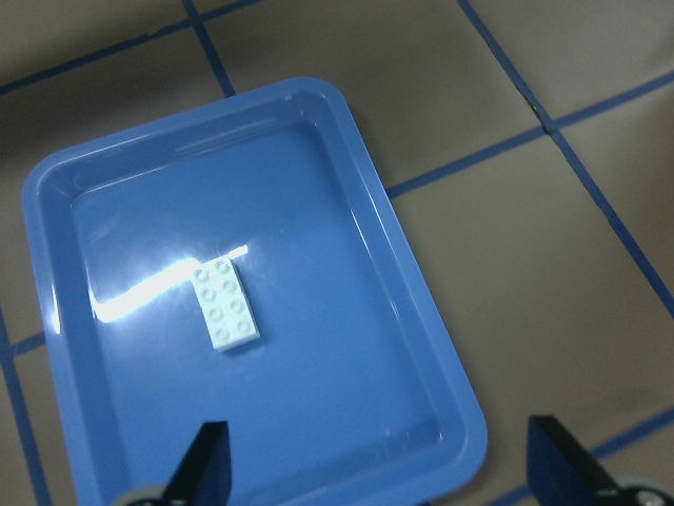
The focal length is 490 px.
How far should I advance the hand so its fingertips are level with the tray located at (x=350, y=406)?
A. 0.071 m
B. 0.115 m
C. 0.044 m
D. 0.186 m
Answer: D
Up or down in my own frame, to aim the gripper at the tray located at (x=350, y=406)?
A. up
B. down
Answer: B
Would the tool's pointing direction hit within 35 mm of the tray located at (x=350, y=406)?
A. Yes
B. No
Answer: B
